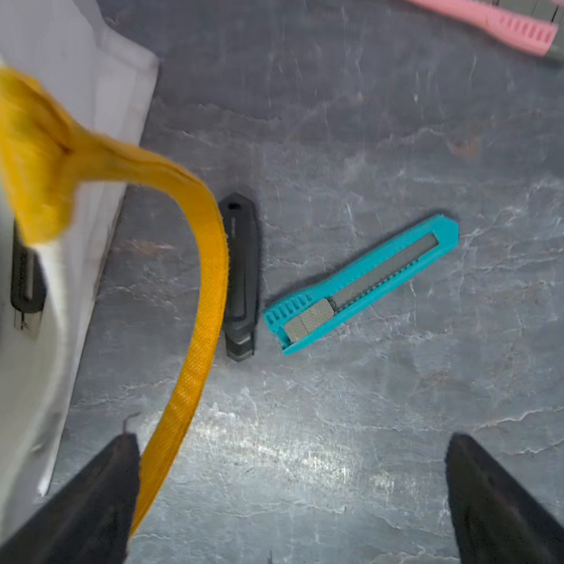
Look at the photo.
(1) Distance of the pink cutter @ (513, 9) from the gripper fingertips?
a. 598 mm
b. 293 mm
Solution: b.
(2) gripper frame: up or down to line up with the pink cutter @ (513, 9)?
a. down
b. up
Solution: b.
